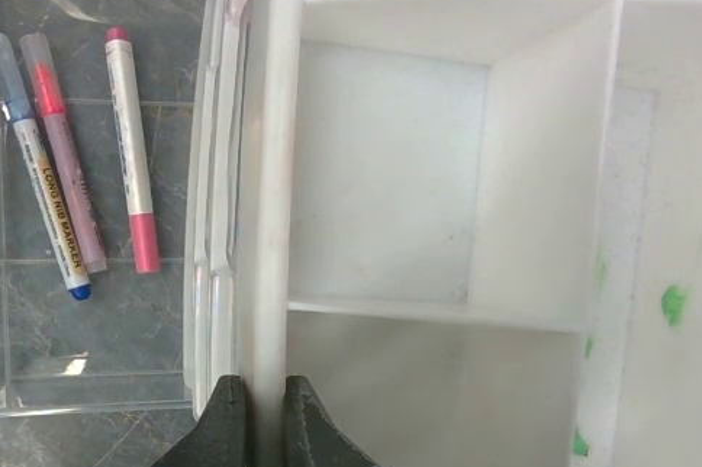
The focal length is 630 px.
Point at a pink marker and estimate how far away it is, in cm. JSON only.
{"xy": [118, 50], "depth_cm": 31.3}
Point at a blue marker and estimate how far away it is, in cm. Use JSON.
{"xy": [15, 105], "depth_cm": 31.0}
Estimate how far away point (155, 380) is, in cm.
35.2
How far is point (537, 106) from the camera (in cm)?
14.9
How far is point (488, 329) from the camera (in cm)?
15.8
